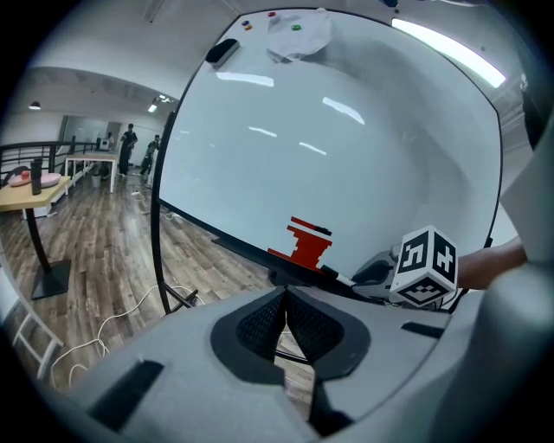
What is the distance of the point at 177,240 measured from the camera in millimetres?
1409

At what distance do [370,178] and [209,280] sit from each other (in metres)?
1.395

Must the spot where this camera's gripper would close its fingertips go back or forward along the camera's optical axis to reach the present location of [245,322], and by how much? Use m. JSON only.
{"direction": "back", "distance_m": 0.053}

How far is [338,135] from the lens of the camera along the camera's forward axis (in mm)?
229

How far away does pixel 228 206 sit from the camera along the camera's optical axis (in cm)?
31.1

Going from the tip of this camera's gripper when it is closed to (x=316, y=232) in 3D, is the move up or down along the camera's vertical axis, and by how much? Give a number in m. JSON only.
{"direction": "up", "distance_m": 0.031}

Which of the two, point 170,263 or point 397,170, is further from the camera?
point 170,263

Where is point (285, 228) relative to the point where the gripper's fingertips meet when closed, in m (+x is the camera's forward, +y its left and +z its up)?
(0.181, -0.001, 0.038)

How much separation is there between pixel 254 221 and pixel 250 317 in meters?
0.253

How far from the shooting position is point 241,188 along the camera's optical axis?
0.295 metres

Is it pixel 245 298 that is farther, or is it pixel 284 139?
pixel 284 139

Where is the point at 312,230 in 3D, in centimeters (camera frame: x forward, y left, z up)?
(27.9, -6.8, -1.8)

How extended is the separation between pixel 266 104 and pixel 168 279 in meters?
1.414

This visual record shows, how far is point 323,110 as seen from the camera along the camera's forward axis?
0.223 meters

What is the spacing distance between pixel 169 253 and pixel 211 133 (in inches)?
58.58

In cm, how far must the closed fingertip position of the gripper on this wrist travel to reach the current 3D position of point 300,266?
19.9

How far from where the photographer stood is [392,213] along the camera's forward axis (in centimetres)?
23.4

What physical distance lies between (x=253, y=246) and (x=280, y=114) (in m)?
0.315

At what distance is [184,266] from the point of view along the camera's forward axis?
3.700 feet

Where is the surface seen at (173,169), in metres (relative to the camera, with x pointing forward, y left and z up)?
(0.333, 0.346, 0.171)

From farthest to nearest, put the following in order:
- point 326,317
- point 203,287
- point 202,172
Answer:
point 203,287
point 202,172
point 326,317

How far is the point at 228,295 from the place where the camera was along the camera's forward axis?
1034 mm

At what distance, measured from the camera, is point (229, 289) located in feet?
3.628

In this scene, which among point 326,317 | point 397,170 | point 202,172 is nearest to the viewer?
point 326,317

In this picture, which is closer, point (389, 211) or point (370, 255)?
point (389, 211)

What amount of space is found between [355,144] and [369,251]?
23.5cm

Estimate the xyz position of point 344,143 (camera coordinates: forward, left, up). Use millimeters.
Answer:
(230, -129, 163)
